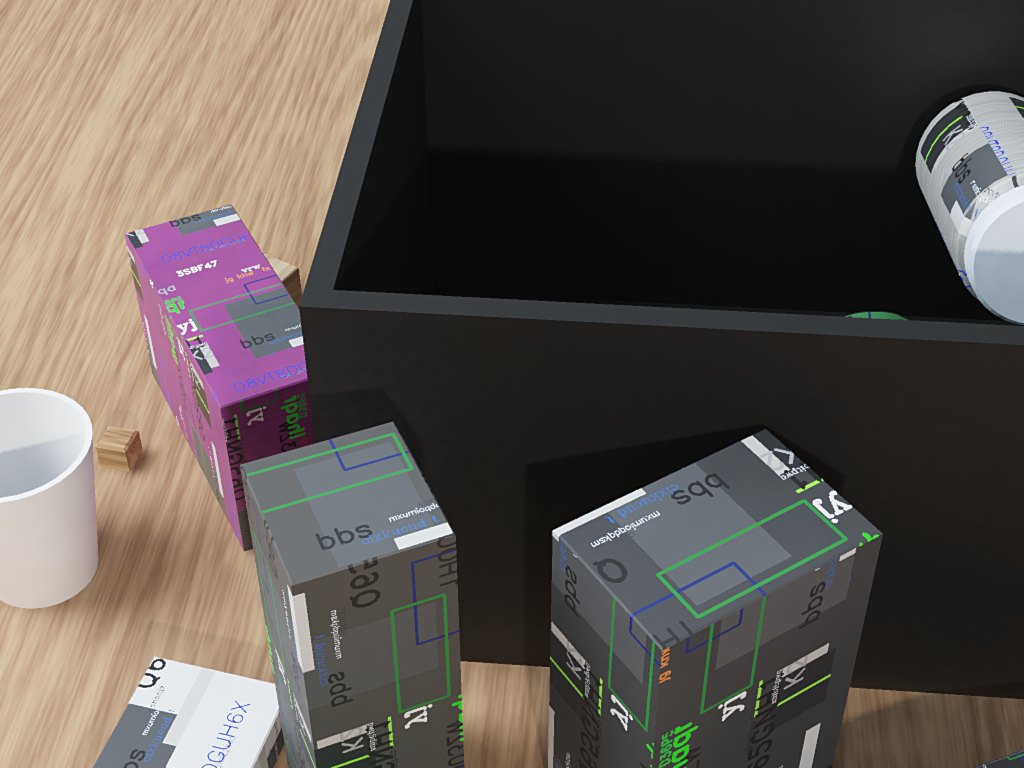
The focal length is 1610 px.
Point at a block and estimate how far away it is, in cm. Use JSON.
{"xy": [119, 448], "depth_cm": 88.4}
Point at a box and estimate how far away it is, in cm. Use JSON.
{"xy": [358, 603], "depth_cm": 59.5}
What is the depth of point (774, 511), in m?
0.63
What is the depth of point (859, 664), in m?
0.77
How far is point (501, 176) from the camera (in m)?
0.95
